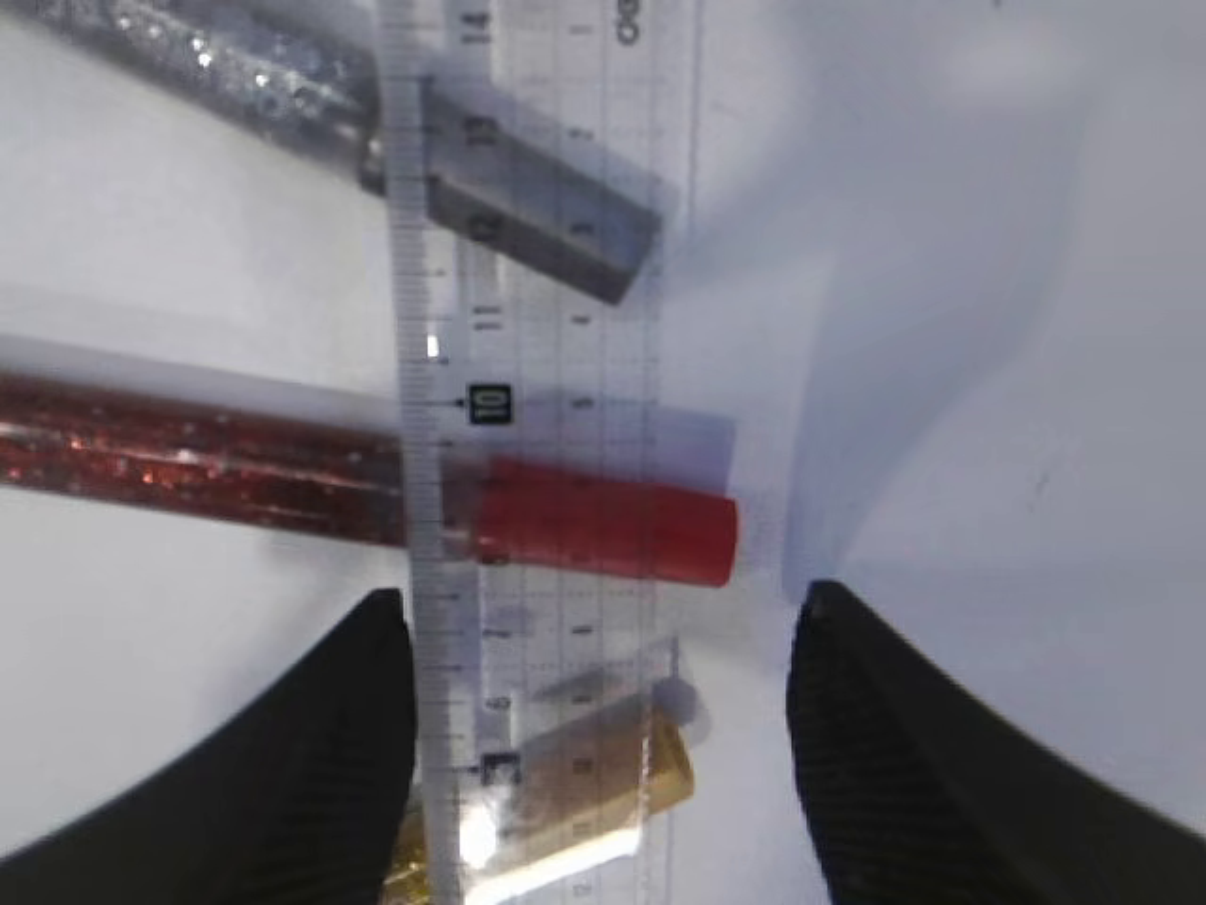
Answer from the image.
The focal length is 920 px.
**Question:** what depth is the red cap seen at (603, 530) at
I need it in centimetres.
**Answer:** 11.8

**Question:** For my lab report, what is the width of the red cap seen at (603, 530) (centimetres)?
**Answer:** 1.2

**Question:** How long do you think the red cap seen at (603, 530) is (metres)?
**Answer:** 0.033

